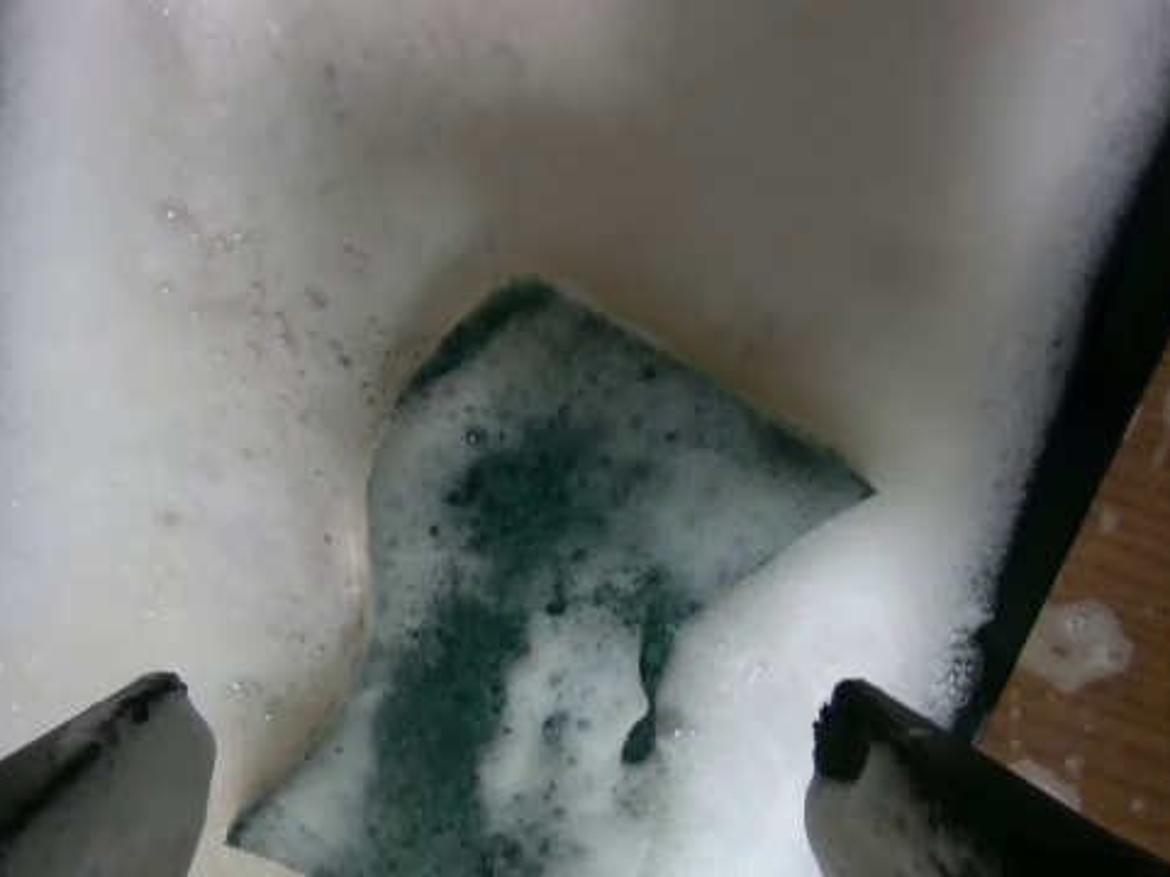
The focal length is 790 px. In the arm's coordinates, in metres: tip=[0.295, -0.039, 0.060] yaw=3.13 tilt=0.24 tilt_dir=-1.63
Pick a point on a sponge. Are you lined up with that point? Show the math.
Sponge: pixel (549, 585)
Going straight down, the gripper lands at: (497, 573)
Gap right in the image ~ 0.010 m
Gap up in the image ~ -0.003 m
Image right, in the arm's axes = (cos(yaw), sin(yaw)) = (cos(3.13), sin(3.13)) = (-1.000, 0.012)
Image up, in the arm's axes = (-sin(yaw), cos(yaw)) = (-0.012, -1.000)
Move = gap right * image right + gap up * image up = 0.010 * (-1.000, 0.012) + (-0.003) * (-0.012, -1.000) = (-0.010, 0.003) m
Goal = tip + move = (0.295, -0.039) + (-0.010, 0.003) = (0.285, -0.036) m
Length of the move = sqrt((-0.010)**2 + 0.003**2) = 0.010 m
Lined up (within 0.02 m)? 0.010 < 0.02, so yes
